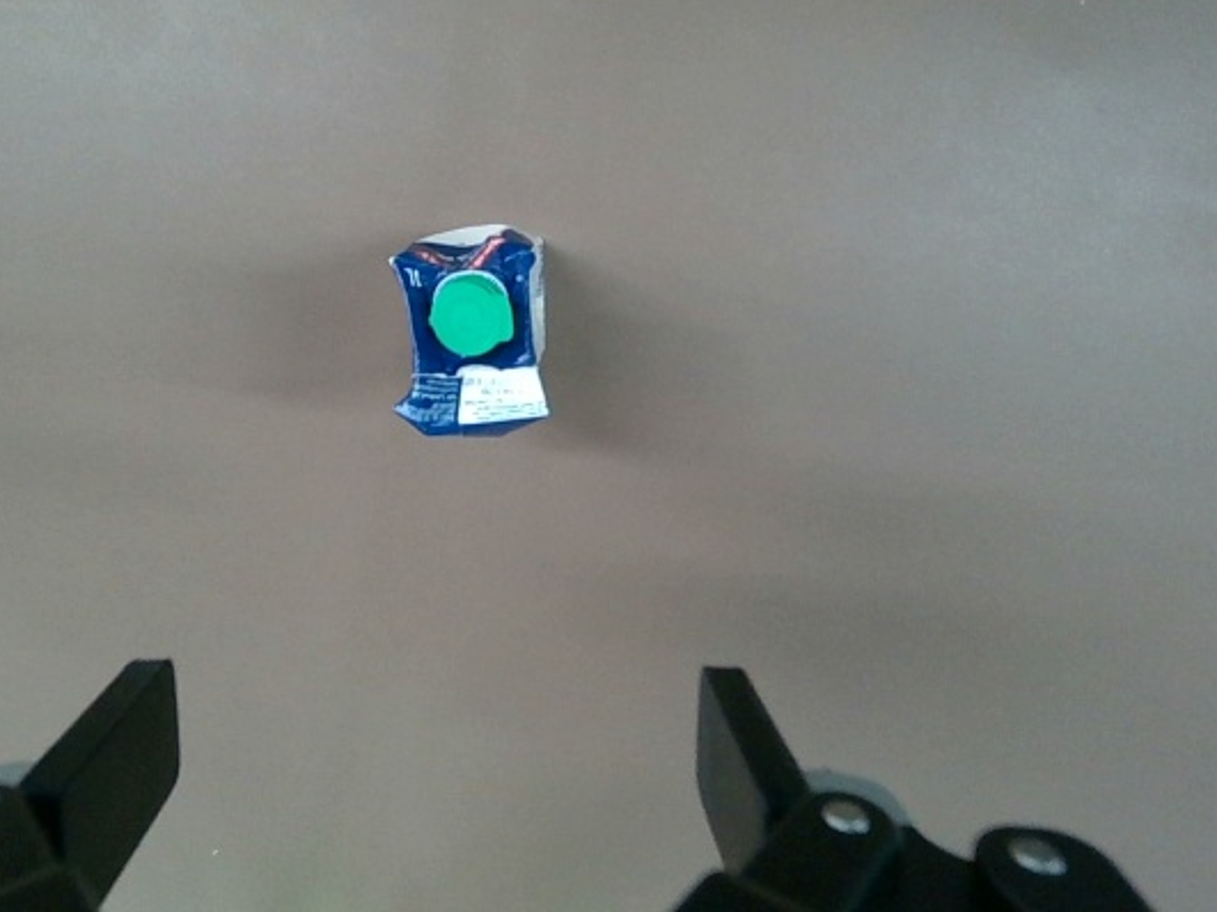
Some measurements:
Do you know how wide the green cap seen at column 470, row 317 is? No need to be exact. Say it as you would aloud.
three centimetres
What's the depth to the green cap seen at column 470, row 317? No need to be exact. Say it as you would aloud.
thirty-five centimetres
